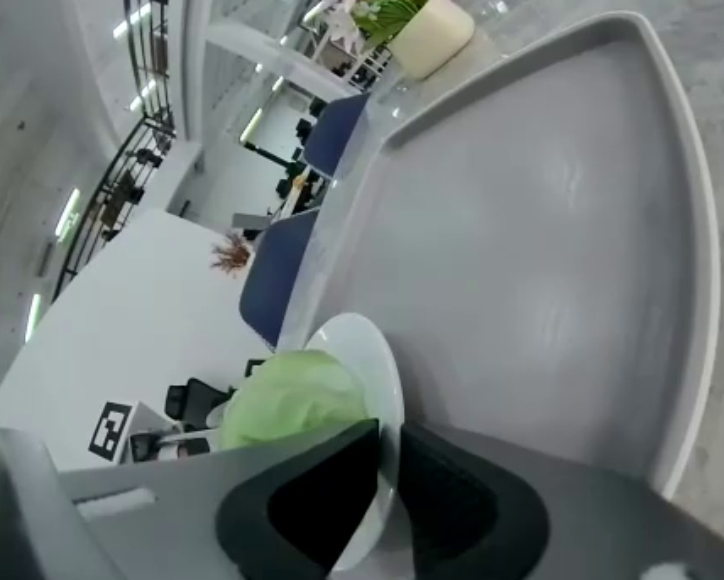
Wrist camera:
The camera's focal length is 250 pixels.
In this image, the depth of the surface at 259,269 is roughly 26 in.
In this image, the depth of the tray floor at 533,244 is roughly 4 in.
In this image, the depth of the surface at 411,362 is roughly 6 in.
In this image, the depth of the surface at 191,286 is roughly 103 in.
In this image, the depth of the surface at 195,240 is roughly 107 in.
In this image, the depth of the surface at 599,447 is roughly 2 in.
